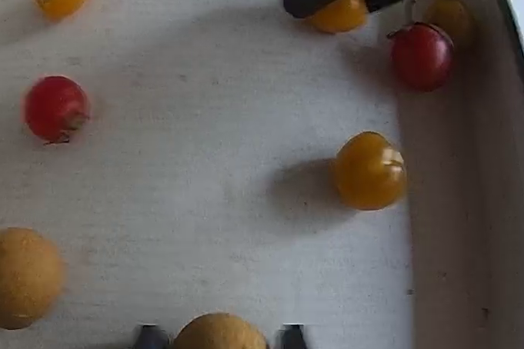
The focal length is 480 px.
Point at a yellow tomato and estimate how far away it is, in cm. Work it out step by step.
Position in the image: (368, 169)
Edge pixels: (369, 131), (369, 209)
Size in pixels = 209 − 131 = 78 px
Actual size ≈ 2.2 cm
Depth = focal length × actual size / size in pixels = 480 × 2.2 / 78 = 13.5 cm
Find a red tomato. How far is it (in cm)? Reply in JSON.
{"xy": [56, 103], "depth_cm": 12.8}
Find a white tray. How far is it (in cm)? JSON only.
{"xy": [193, 201], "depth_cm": 13.9}
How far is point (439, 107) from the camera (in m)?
0.15
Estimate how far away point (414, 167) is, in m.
0.15
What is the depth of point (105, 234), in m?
0.14
